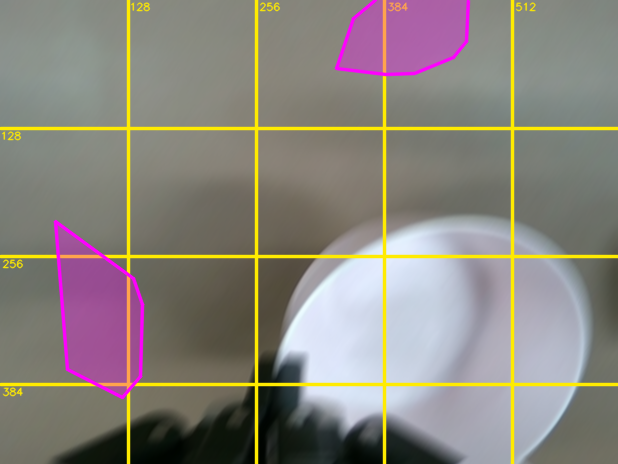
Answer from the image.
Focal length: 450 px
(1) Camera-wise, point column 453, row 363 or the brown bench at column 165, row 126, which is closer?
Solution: point column 453, row 363
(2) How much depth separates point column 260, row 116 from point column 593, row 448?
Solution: about 0.097 metres
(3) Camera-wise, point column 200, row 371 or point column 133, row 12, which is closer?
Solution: point column 133, row 12
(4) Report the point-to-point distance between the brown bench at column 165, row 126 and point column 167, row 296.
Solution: about 0.104 metres
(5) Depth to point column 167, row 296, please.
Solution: about 0.278 metres
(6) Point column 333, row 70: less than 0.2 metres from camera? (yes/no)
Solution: no
